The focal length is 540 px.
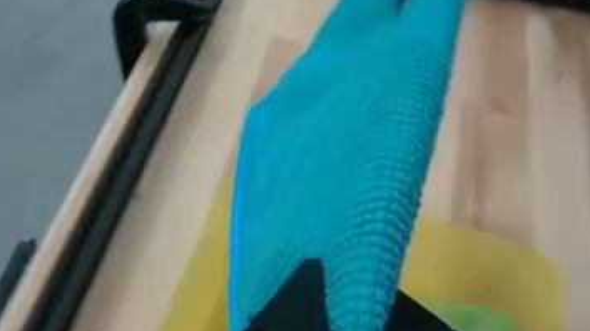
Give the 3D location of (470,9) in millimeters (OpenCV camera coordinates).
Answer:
(164, -145, 514)

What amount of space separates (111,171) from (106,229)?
0.046 metres

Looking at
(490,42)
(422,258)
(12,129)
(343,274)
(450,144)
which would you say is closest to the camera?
(343,274)

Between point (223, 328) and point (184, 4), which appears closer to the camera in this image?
point (223, 328)

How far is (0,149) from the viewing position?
57.16 inches

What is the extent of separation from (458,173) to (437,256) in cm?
7.4

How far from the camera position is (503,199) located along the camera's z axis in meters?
0.388

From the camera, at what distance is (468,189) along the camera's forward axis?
0.391 meters

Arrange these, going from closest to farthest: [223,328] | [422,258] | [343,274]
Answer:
1. [343,274]
2. [223,328]
3. [422,258]

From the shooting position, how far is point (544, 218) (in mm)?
382

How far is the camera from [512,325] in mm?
332

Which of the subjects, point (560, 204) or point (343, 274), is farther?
point (560, 204)

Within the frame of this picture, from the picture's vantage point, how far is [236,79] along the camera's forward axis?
437mm

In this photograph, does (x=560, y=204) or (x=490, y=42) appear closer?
(x=560, y=204)

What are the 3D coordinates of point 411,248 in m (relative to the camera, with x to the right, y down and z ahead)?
(0.078, 0.055, 0.359)

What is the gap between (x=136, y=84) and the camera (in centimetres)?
41.1

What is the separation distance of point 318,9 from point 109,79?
1272 millimetres

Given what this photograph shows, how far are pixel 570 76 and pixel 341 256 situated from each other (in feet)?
1.481

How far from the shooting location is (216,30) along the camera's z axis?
0.469 metres

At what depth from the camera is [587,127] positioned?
43.5cm

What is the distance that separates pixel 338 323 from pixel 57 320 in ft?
0.894

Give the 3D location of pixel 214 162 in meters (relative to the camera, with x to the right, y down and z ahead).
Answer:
(-0.057, -0.001, 0.385)

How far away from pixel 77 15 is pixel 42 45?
0.165m
